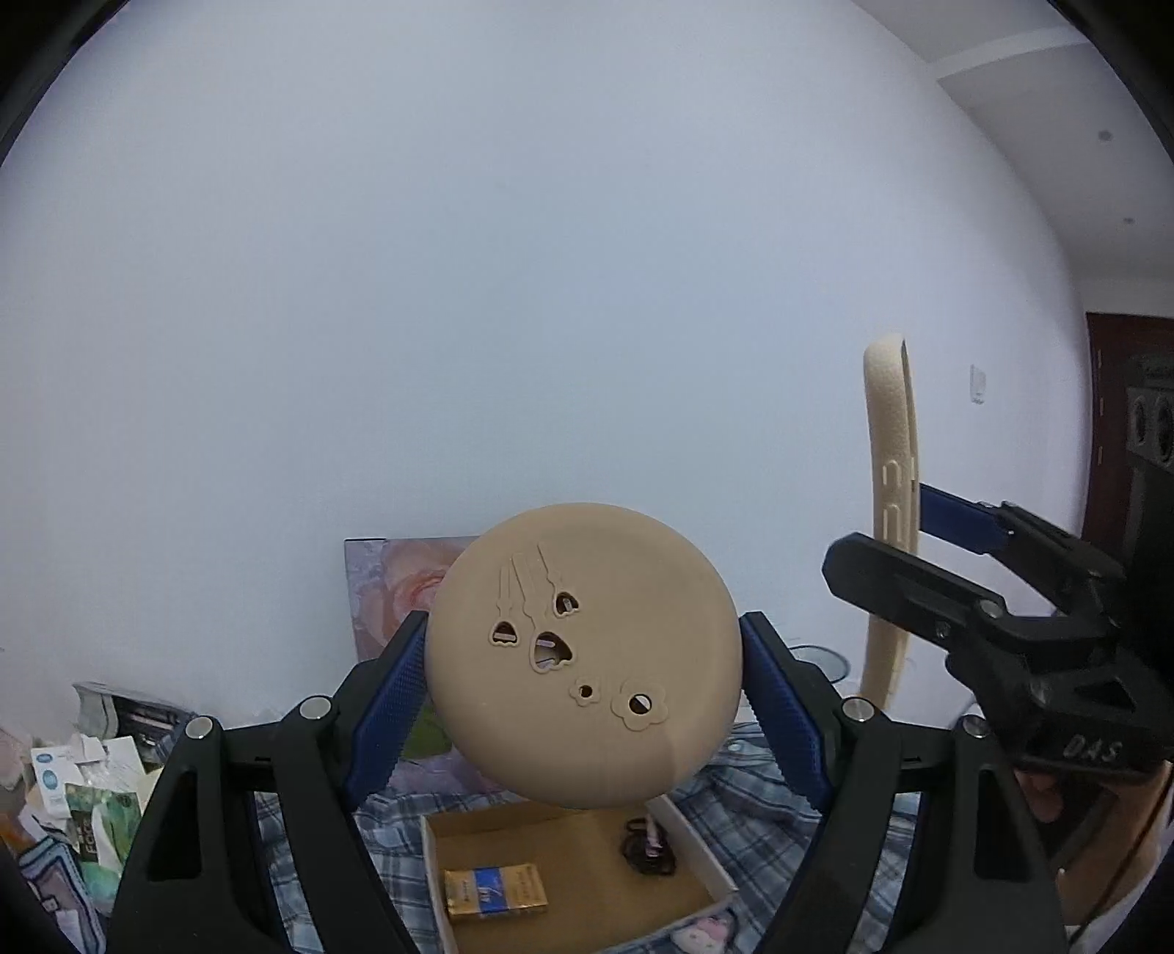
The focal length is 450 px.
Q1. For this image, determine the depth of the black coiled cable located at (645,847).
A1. approx. 32.2 cm

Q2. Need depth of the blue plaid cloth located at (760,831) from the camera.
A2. approx. 35.1 cm

